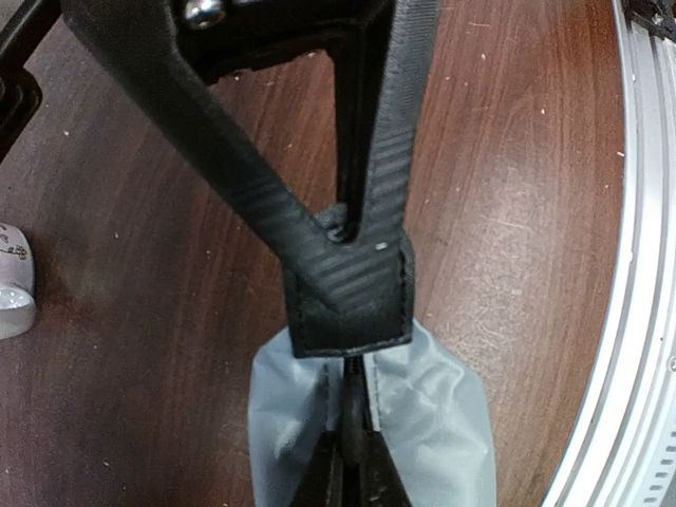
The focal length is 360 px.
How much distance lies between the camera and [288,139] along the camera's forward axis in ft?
0.66

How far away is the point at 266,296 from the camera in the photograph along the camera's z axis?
19.2 centimetres

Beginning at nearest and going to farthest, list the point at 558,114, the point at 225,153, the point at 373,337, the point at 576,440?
the point at 225,153, the point at 373,337, the point at 576,440, the point at 558,114

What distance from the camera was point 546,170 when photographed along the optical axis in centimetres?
19.4

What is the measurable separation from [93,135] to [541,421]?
363 millimetres

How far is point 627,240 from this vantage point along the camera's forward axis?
0.617ft

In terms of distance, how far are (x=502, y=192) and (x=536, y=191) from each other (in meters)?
0.02

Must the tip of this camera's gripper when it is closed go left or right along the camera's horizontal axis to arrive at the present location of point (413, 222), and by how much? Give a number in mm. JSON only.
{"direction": "right", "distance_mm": 35}

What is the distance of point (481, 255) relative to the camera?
0.19m

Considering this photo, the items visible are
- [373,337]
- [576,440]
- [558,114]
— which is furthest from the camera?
[558,114]

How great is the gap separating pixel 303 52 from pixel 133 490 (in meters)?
0.27

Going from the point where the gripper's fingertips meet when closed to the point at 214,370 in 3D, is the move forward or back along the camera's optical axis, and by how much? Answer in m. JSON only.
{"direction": "forward", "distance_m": 0.096}

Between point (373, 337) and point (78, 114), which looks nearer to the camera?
point (373, 337)

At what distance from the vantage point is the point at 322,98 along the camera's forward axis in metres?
0.20

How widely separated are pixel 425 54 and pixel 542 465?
0.758 ft

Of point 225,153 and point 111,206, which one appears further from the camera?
point 111,206

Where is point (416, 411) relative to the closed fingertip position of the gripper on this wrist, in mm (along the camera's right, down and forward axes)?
(18, -12, -1)

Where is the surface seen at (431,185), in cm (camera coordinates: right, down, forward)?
(4.8, -4.5, 19.5)

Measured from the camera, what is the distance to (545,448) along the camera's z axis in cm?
17.8

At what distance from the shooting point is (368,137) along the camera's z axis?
6.2cm

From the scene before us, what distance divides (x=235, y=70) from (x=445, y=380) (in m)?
0.10

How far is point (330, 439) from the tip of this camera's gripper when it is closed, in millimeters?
13

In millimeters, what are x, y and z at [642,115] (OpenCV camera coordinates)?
(232, -116, 196)

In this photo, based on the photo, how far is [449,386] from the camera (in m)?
0.09

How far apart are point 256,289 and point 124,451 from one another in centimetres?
15.0

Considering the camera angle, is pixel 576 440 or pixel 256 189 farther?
pixel 576 440

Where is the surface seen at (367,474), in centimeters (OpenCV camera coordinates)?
(0.4, 4.8, 7.1)
